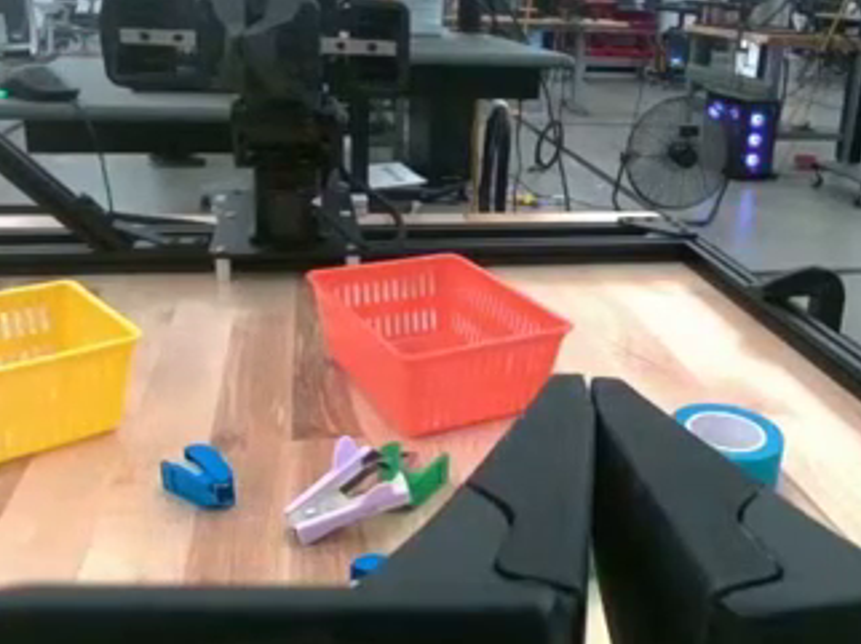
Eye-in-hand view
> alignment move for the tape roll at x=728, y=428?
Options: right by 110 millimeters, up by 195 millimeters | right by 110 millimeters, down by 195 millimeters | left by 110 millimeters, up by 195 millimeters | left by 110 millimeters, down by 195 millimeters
right by 110 millimeters, down by 195 millimeters
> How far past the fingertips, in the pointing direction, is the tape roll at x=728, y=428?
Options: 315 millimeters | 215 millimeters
315 millimeters
